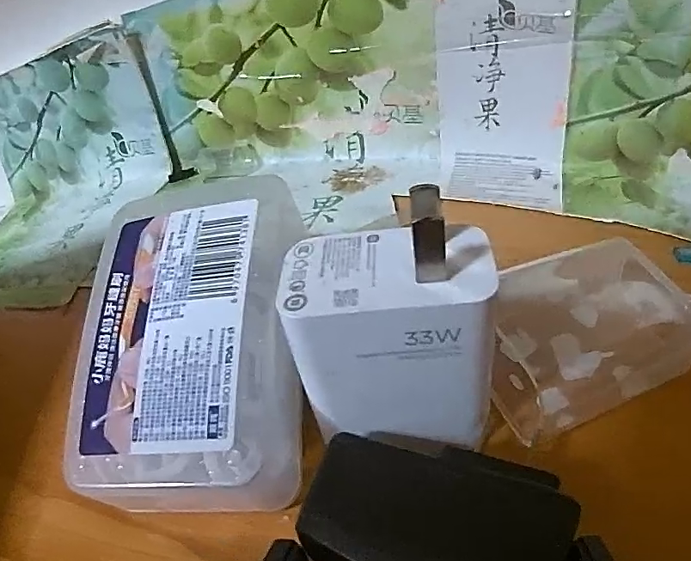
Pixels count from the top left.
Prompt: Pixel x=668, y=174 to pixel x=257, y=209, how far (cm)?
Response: Around 20.7 cm.

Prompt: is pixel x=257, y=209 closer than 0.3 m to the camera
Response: yes

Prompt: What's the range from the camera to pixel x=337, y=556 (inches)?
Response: Approximately 4.1 in.

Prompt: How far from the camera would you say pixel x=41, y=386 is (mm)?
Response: Pixel x=41, y=386 sits about 203 mm away.

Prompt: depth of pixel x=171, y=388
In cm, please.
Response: 13.0 cm, roughly.

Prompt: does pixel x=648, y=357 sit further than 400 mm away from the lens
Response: no

